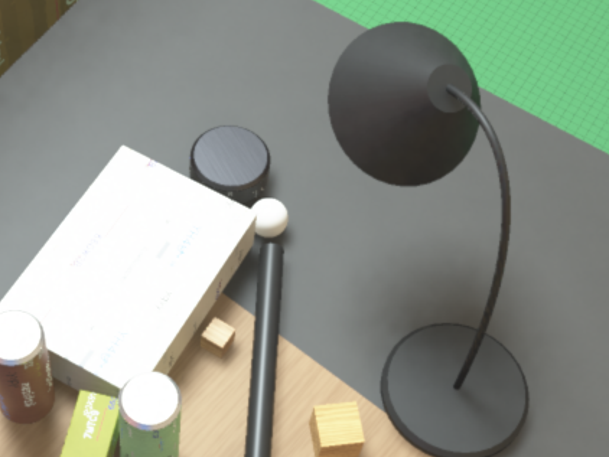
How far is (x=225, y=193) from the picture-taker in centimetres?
121.3

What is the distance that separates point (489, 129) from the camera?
91.8cm

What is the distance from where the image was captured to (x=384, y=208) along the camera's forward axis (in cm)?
125.6

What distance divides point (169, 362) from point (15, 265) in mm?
196

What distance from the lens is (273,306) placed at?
1.15 m

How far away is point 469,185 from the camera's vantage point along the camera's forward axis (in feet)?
4.22

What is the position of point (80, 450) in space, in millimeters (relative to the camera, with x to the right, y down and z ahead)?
(-198, 197, 1023)

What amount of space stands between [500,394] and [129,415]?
1.241 ft

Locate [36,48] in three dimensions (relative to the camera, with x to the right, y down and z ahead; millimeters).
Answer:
(-303, -204, 1320)

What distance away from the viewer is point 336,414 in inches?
42.33

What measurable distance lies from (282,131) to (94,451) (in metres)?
0.44

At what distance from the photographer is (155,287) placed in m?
1.10

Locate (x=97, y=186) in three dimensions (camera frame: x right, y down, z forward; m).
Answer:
(-0.206, -0.042, 1.155)

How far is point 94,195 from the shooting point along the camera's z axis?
1149 millimetres

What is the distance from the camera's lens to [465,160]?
4.276ft
